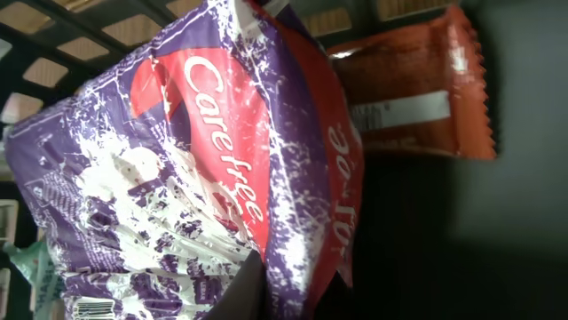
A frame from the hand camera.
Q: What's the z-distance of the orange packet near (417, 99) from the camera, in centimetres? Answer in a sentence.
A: The orange packet near (417, 99) appears at a camera distance of 9.8 cm.
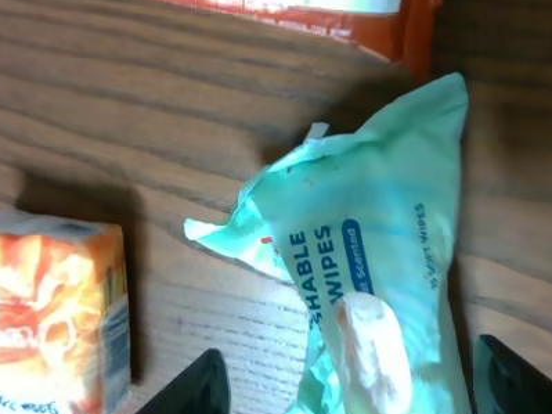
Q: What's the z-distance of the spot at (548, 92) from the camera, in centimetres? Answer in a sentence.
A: The spot at (548, 92) appears at a camera distance of 11.4 cm.
